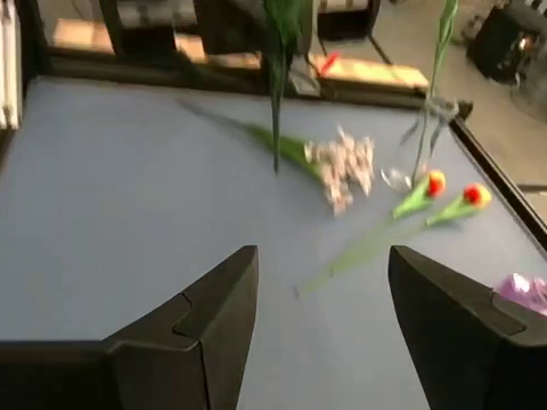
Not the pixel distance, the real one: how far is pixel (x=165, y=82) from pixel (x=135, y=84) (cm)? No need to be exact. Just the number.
5
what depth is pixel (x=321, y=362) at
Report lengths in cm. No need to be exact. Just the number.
36
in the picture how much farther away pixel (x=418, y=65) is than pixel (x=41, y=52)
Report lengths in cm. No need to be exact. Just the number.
252
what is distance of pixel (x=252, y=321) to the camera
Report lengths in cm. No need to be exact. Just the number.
9
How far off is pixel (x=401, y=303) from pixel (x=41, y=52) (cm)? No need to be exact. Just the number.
61
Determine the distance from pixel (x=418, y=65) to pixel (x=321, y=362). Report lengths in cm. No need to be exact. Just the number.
324
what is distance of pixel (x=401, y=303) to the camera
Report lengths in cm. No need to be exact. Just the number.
9
